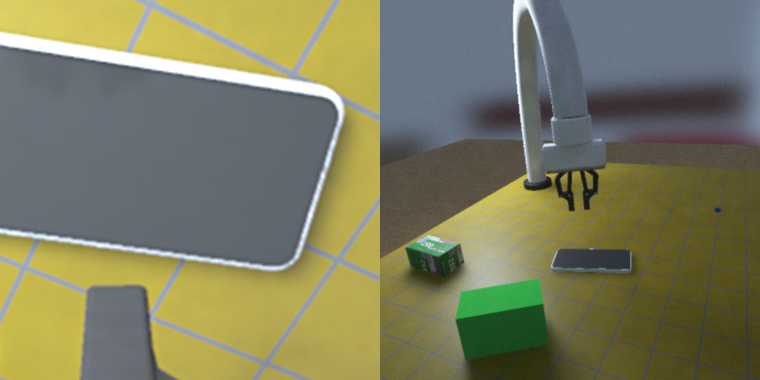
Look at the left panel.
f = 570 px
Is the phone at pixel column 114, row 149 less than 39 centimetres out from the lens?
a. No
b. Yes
b
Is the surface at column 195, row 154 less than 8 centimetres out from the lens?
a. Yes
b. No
b
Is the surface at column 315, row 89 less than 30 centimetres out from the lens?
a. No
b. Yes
b
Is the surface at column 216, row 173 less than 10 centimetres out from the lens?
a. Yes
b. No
b
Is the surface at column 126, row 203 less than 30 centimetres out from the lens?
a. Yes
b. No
a
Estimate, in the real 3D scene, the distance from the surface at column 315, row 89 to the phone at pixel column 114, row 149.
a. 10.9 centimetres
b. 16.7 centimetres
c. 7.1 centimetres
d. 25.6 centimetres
c
